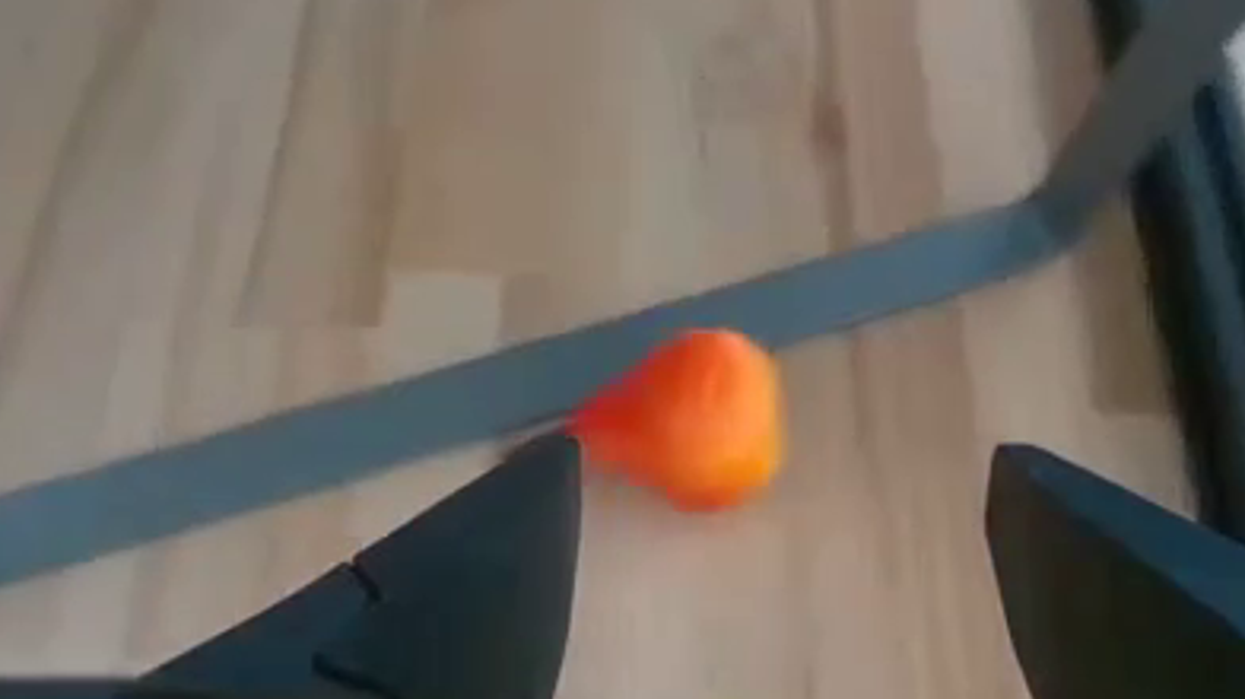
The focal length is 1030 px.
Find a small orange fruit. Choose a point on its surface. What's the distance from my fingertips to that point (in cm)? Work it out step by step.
Where the fingertips would meet: at (809, 476), depth ≈ 10.9 cm
Small orange fruit: at (693, 414), depth ≈ 16.9 cm
Forward = object depth - fingertip depth = 16.9 - 10.9 = 6.0 cm
Right of the fingertips ≈ -1.3 cm
Down from the fingertips ≈ 0.0 cm
Straight-line distance = sqrt(forward^2 + right^2 + down^2) = sqrt(6.0^2 + (-1.3)^2 + 0.0^2) = 6.1 cm
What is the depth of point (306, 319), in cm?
19.3
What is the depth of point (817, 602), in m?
0.180
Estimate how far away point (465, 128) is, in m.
0.214
